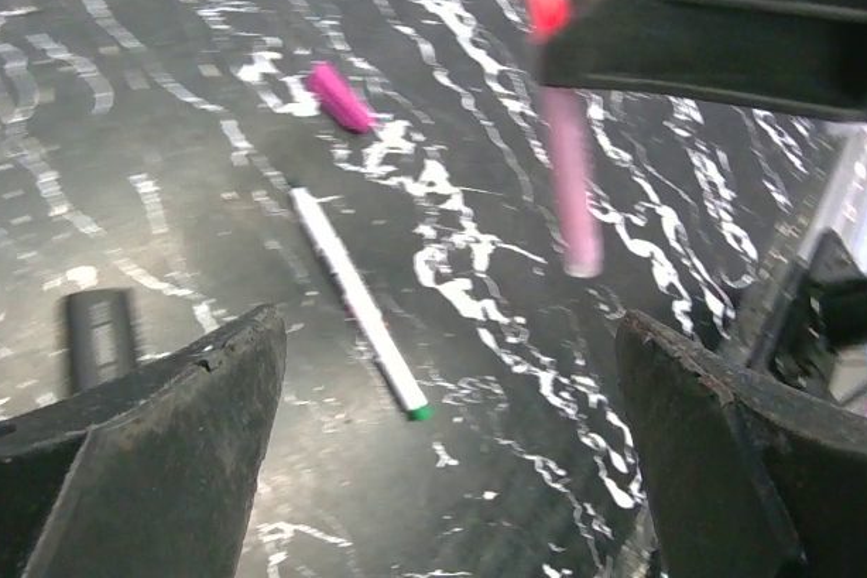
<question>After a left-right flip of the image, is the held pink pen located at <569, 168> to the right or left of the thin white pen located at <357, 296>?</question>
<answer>left</answer>
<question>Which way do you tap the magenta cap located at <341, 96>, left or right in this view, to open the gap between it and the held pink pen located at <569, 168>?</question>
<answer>left</answer>
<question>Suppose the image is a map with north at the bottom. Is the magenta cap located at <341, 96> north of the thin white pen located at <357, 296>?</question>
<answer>no</answer>
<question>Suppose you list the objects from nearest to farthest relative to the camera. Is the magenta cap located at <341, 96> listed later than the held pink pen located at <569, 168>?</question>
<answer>yes</answer>
